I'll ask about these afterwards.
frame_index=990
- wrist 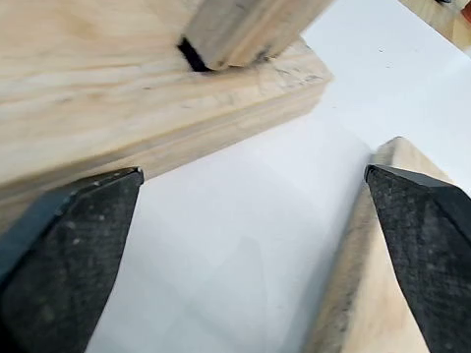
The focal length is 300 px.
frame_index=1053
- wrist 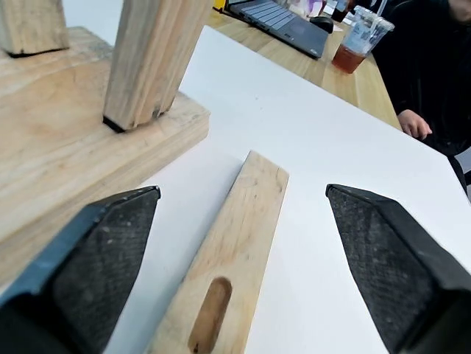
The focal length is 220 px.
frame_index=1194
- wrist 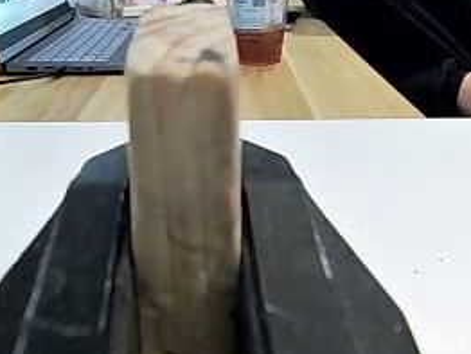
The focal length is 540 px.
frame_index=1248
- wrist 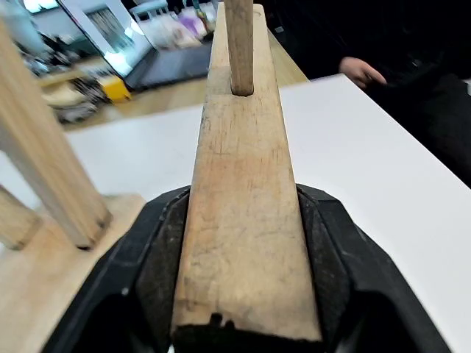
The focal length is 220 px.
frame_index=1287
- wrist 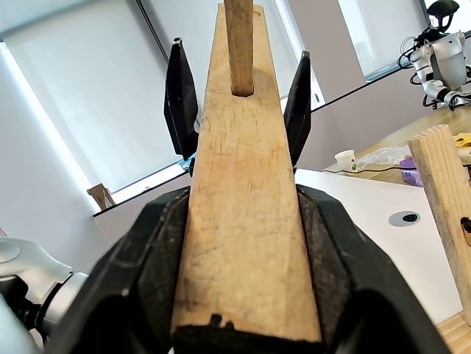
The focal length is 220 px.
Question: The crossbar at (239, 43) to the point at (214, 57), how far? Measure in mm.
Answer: 43 mm

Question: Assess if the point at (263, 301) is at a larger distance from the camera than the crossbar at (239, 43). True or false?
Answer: false

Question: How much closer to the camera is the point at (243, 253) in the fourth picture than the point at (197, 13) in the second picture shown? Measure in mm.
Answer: 53 mm

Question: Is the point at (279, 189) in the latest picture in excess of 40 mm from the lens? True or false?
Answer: true

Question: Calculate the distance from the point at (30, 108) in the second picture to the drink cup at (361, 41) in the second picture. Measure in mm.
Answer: 622 mm

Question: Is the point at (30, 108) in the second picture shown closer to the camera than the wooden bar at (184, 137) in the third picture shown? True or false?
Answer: false

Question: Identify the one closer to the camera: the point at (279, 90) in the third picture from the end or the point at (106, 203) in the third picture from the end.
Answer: the point at (106, 203) in the third picture from the end

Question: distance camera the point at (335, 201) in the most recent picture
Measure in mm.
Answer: 72 mm

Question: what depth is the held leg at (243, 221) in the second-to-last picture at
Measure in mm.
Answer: 78 mm

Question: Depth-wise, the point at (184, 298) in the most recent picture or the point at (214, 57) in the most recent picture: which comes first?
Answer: the point at (184, 298) in the most recent picture

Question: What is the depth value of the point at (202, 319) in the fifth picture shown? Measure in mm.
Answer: 63 mm

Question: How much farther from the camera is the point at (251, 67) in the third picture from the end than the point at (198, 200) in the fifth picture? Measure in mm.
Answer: 594 mm

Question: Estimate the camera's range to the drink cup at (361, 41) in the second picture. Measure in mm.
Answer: 513 mm

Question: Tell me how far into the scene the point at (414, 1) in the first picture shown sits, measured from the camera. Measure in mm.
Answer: 401 mm

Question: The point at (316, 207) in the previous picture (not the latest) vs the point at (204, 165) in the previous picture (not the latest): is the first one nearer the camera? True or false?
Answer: true

